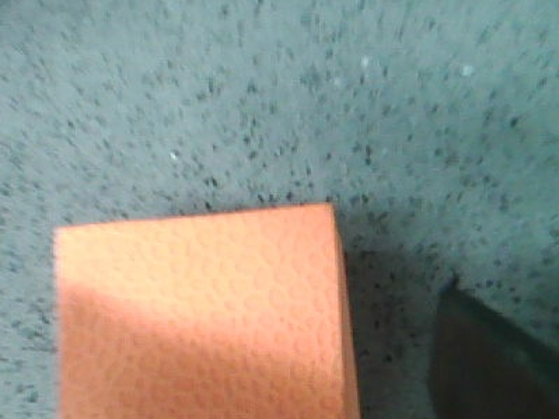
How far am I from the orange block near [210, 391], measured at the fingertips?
1.6 centimetres
